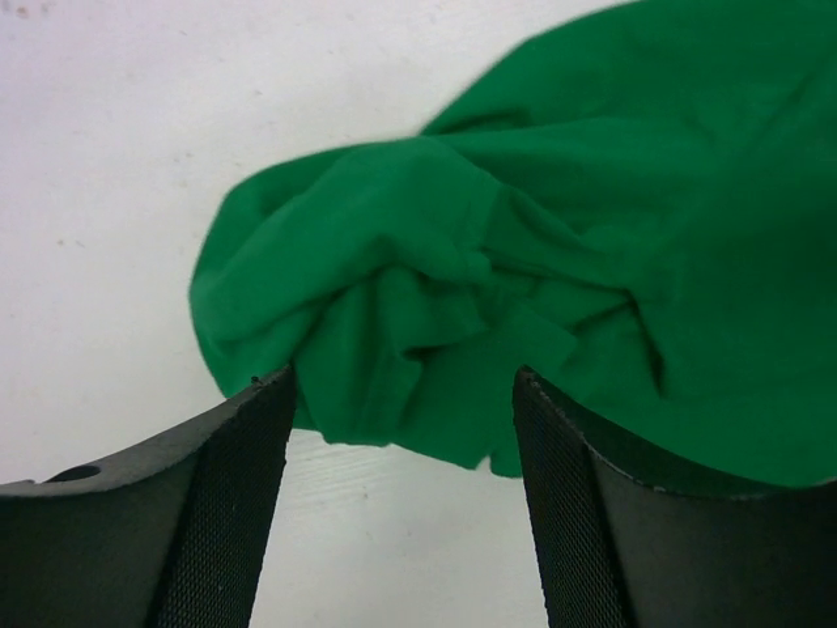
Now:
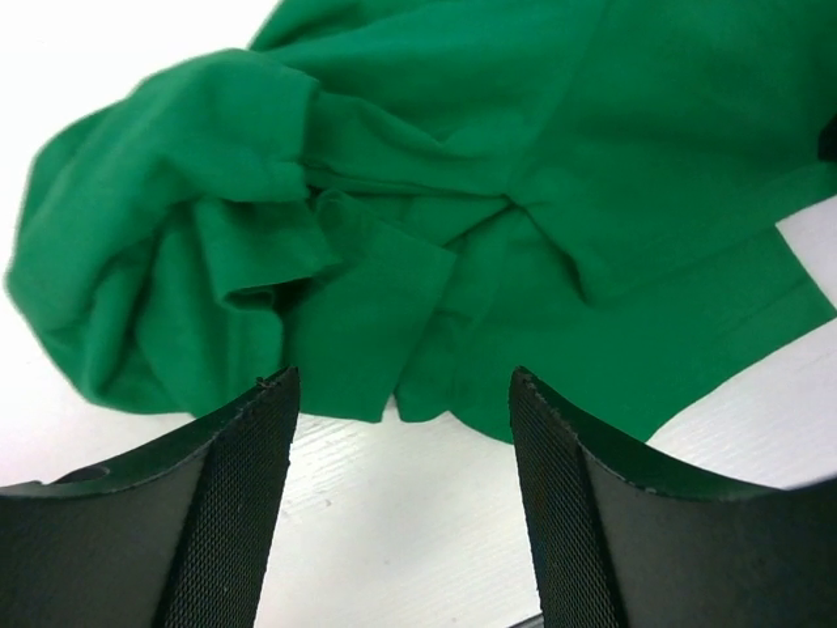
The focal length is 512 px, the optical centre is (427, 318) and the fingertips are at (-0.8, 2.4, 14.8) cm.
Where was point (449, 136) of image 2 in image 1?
[586, 231]
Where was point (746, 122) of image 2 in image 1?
out of view
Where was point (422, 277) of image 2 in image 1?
[545, 354]
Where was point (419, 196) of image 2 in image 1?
[548, 279]
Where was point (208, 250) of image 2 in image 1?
[389, 307]
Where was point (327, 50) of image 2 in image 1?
[497, 144]
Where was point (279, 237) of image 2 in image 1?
[444, 302]
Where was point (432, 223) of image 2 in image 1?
[557, 305]
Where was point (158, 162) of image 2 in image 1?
[378, 236]
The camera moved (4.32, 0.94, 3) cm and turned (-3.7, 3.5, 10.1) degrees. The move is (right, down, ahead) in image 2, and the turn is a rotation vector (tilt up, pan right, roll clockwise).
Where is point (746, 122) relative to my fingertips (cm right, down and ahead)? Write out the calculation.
Same point in image 1: out of view, so can't triangulate
Depth by eye ≈ 22.9 cm
Right of the camera ≈ 14.5 cm
Down from the camera ≈ -8.9 cm
Offset = (right, down, depth) - fingertips = (14.5, -8.9, 22.9) - (-0.8, 2.4, 14.8) = (15.3, -11.3, 8.1) cm
Between the fingers? no
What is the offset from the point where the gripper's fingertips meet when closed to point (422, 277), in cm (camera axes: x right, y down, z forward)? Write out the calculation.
Same point in image 1: (545, 354)
Lens distortion: small
With the camera's turn undone = (545, 354) rotated by (3.7, -3.5, -10.1) degrees = (514, 303)
Parallax in x = 514 - 422 = 92 px
Pixels from centre = 514 - 427 = 87 px
Depth = (focal length * move right - pixels from centre * move ahead) / parallax = (512 * 4.32 - 87 * 3) / 92 = (2211.84 - 261) / 92 = 1950.84 / 92 = 21.2 cm
Right of the camera = (x - centre x) * depth / focal length = (422 - 427) * 21.2 / 512 = -0.2 cm
Down from the camera = (y - centre y) * depth / focal length = (277 - 318) * 21.2 / 512 = -1.7 cm
Offset = (right, down, depth) - fingertips = (-0.2, -1.7, 21.2) - (-0.8, 2.4, 14.8) = (0.6, -4.1, 6.4) cm
Between the fingers? no
